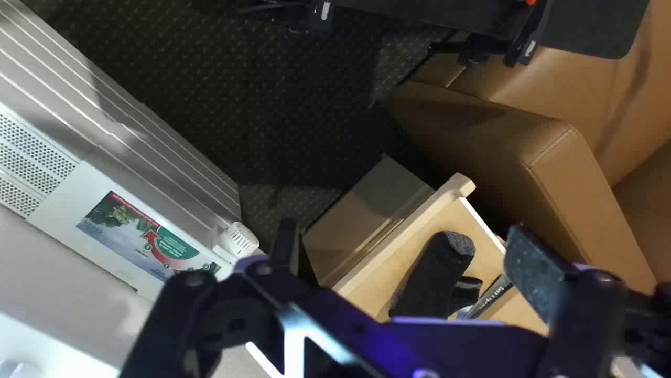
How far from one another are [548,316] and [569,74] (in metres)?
0.97

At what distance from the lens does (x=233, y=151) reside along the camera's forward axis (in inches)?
48.45

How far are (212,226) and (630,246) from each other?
0.83 m

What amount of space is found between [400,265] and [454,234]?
0.325ft

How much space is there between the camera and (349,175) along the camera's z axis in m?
1.38

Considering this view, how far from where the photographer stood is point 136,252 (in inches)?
23.27

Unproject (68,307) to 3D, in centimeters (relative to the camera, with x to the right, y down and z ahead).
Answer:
(-33.4, 14.7, 48.3)

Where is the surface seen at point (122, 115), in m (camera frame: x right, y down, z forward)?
(-0.429, -0.151, 0.775)

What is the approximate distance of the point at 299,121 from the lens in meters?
1.25

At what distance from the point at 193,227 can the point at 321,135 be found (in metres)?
0.72

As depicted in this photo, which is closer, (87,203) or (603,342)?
(603,342)

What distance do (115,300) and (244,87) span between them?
2.526 ft

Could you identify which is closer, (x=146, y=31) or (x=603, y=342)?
(x=603, y=342)

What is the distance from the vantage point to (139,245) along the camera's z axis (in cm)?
58.9

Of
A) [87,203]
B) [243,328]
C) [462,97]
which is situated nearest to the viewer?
[243,328]

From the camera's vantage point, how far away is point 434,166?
1355 millimetres

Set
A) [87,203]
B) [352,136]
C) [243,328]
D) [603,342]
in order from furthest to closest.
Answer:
1. [352,136]
2. [87,203]
3. [243,328]
4. [603,342]

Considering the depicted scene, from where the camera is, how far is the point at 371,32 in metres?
1.21

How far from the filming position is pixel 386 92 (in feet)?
4.25

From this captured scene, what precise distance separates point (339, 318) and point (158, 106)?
1.19 m

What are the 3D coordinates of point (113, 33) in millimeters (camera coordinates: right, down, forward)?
(-592, -420, 1027)

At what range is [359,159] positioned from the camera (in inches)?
53.59

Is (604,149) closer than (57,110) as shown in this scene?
No
